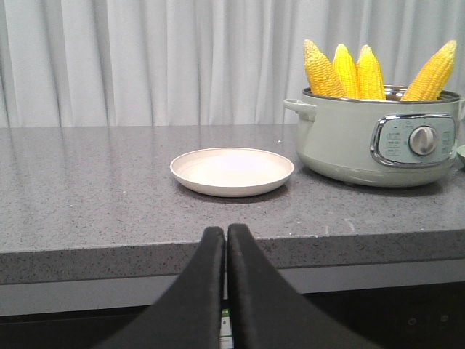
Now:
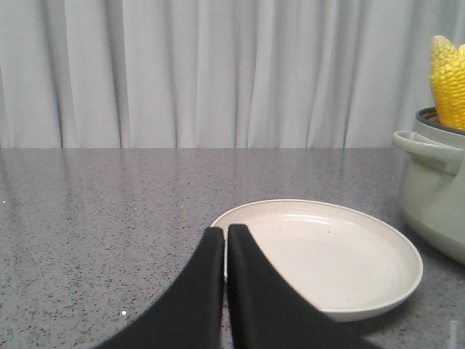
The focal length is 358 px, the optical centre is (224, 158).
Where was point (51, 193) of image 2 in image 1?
[61, 152]
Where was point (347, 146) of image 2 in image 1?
[285, 122]
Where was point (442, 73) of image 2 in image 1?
[308, 62]
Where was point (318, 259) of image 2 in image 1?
[239, 176]
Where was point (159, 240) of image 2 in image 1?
[140, 172]
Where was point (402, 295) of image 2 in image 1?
[274, 181]
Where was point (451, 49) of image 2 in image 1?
[313, 47]
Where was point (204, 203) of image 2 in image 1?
[172, 155]
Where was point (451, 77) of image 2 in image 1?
[313, 64]
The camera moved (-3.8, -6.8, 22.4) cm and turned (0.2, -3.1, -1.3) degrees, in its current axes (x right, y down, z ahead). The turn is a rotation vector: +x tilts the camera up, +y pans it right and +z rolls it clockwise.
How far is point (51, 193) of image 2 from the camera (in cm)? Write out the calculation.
In image 1: (61, 152)
Lens distortion: small
Without the rotation = (61, 152) rotated by (-0.2, 3.1, 1.3) degrees = (84, 150)
Disparity in y = 150 − 193 = -43 px
Pixels from centre = 150 − 158 = -8 px
Depth = (focal length × move down − pixels from centre × move ahead) ÷ disparity = (358 × (-6.8) − (-8) × 22.4) ÷ (-43) = (-2434.4 − (-179.2)) ÷ (-43) = -2255.2 ÷ (-43) = 52.4 cm
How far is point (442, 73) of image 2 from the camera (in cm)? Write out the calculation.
In image 1: (308, 62)
Lens distortion: small
Without the rotation = (308, 62) rotated by (-0.2, 3.1, 1.3) degrees = (331, 64)
Disparity in x = 331 − 442 = -111 px
Pixels from centre = 331 − 224 = 107 px
Depth = (focal length × move right − pixels from centre × move ahead) ÷ disparity = (358 × (-3.8) − 107 × 22.4) ÷ (-111) = (-1360.4 − 2396.8) ÷ (-111) = -3757.2 ÷ (-111) = 33.8 cm
